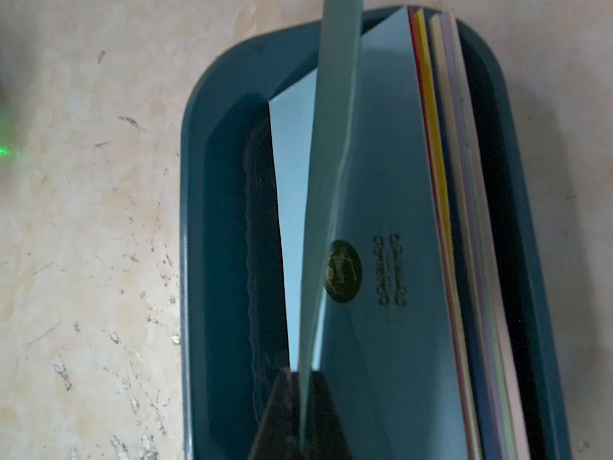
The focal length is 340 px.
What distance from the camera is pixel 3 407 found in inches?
10.36

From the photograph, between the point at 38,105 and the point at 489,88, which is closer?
the point at 489,88

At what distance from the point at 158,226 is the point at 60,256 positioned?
90mm

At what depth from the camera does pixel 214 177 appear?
18.0cm

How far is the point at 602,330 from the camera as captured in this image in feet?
0.666

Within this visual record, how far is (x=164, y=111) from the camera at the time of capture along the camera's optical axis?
0.256 meters

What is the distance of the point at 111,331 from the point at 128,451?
77 millimetres

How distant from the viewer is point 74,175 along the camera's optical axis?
0.873 ft

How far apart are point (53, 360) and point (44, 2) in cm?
29.7

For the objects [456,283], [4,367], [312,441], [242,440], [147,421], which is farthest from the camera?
[4,367]

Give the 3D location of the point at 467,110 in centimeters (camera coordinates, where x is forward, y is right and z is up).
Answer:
(12.7, 6.0, 4.2)

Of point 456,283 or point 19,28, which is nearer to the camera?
point 456,283

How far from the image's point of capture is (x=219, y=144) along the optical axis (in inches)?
7.12

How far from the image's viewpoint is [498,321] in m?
0.128

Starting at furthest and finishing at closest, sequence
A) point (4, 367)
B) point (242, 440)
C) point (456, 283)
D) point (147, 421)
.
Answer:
point (4, 367), point (147, 421), point (242, 440), point (456, 283)

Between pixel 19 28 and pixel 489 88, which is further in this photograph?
pixel 19 28

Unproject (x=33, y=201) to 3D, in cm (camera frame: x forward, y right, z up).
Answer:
(27.1, -23.1, 2.3)

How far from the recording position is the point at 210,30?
0.254 m

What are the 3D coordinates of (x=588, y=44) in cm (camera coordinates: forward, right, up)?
(21.1, 17.5, 10.8)

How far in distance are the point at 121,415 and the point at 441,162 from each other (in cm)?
26.3

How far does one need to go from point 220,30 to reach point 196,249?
7.03 inches

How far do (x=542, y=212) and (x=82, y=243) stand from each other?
0.325 meters

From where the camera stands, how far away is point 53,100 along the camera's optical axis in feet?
0.902
